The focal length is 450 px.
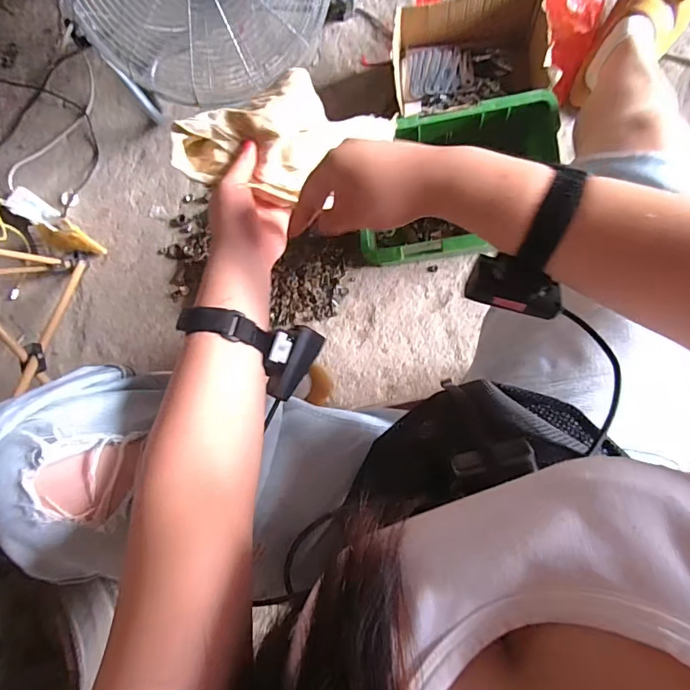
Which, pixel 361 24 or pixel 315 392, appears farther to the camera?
pixel 361 24

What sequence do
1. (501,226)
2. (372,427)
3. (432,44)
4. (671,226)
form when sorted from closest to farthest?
(671,226)
(501,226)
(372,427)
(432,44)

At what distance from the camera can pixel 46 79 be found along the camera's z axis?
1088 millimetres

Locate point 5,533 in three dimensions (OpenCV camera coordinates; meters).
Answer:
(-0.268, 0.149, 0.352)

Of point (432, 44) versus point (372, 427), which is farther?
point (432, 44)

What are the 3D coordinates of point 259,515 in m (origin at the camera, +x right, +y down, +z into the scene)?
(-0.073, 0.145, 0.378)

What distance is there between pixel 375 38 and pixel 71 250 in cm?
81.1

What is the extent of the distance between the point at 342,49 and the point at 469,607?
1082mm

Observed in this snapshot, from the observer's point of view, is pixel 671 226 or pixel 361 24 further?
pixel 361 24

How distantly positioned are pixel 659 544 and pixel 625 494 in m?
0.02

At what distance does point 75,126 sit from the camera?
1.05 m

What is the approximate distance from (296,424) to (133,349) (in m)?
0.72

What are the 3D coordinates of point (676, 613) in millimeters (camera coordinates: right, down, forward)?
(114, 92, 153)

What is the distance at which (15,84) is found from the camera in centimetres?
109.6

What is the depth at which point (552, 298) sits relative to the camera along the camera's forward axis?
332 mm

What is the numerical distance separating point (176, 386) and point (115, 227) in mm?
838

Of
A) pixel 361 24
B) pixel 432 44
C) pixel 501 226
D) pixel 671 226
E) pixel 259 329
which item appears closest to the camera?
pixel 671 226

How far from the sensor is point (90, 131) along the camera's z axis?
40.99 inches

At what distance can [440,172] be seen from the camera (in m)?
0.30

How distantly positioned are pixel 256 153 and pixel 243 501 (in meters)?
0.32

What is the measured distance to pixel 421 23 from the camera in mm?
831

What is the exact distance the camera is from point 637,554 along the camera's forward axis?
170 mm

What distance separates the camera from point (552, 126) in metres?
0.74
